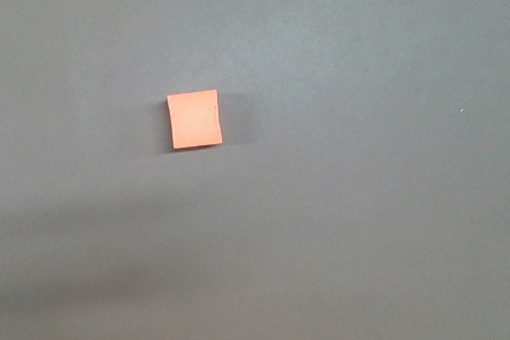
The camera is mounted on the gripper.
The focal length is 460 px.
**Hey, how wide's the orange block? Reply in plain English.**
The breadth of the orange block is about 57 millimeters.

